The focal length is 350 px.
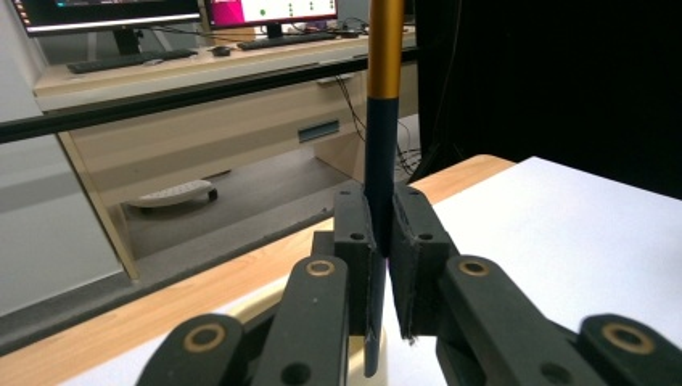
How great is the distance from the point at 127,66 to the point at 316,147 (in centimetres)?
113.5

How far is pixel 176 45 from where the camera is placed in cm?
179.2

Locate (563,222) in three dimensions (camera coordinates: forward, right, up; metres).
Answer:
(0.445, 0.285, -0.038)

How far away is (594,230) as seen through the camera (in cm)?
42.7

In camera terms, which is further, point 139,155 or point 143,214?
point 143,214

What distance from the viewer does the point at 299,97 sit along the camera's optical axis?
4.806ft

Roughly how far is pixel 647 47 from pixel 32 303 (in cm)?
202.0

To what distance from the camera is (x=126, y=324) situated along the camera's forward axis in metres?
0.377

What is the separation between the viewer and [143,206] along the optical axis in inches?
72.39

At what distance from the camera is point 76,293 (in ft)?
3.957

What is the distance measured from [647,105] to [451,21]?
2.261ft

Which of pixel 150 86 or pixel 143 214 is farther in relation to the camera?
pixel 143 214

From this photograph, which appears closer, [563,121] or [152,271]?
[563,121]

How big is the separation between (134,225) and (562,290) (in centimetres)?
181.2

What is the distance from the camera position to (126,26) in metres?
1.361

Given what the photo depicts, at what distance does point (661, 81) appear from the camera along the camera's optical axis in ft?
3.028

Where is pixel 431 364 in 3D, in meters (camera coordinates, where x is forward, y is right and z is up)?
(0.289, 0.075, -0.142)

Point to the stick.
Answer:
(383, 89)
